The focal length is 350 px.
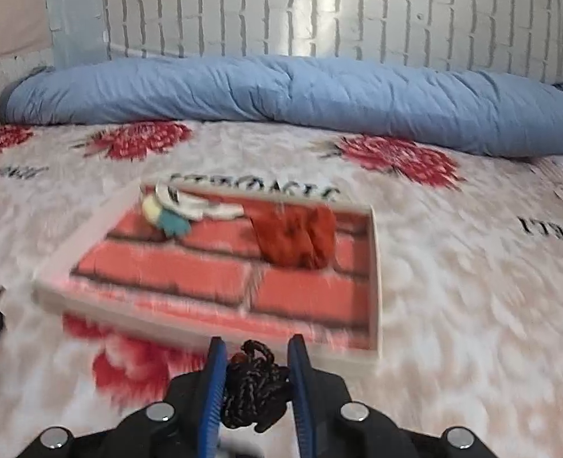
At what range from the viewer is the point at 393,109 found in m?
0.76

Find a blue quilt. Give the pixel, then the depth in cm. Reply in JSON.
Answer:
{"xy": [311, 97], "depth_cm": 79.4}

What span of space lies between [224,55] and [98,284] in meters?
1.08

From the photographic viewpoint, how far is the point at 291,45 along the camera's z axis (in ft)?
3.67

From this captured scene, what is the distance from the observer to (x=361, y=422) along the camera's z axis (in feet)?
0.23

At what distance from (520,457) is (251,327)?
0.26m

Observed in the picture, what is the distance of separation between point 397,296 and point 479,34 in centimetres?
113.9

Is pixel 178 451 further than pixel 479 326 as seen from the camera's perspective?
No

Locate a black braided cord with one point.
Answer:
(254, 383)

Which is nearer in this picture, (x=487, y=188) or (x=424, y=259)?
(x=424, y=259)

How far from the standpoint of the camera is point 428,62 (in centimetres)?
106.2

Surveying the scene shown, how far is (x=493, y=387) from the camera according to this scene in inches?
9.47

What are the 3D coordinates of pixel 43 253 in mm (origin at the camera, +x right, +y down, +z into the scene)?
(-300, 26, 373)

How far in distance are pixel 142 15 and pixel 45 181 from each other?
36.10 inches

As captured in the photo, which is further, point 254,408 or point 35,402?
point 35,402

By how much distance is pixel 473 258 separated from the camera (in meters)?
0.40

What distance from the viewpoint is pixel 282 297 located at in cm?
34.0

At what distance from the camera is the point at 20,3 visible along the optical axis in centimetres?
84.6

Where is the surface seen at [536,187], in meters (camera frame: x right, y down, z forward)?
(0.568, -0.102, 0.632)
